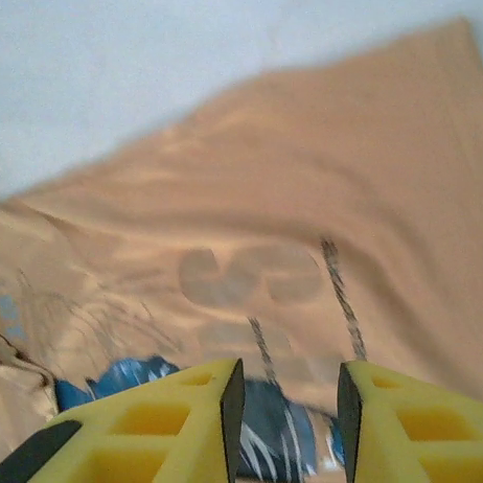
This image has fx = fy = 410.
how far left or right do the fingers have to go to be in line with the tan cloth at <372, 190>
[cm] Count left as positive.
-4
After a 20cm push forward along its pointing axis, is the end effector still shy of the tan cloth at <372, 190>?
no
